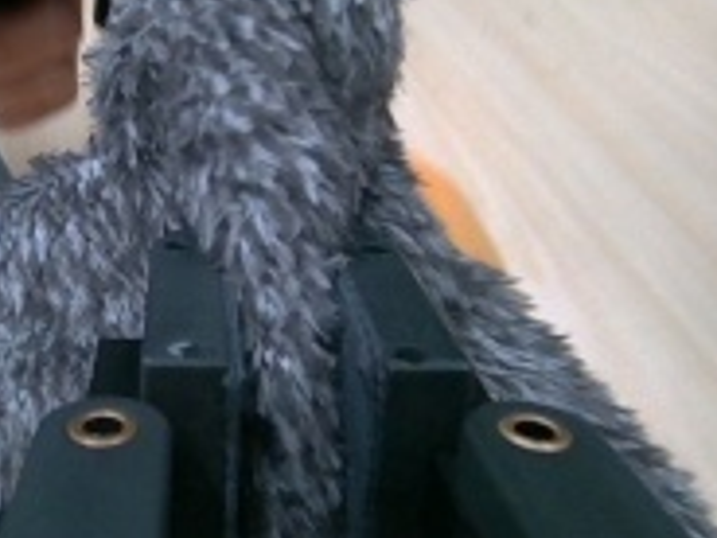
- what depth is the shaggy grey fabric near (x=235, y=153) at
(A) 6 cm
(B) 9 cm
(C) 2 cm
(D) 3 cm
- B
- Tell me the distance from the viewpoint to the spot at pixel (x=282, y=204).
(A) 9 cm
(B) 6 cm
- A
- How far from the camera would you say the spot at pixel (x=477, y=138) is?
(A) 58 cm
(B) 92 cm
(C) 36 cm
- C
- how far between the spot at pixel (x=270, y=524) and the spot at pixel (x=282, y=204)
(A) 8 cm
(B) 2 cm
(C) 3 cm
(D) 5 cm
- C
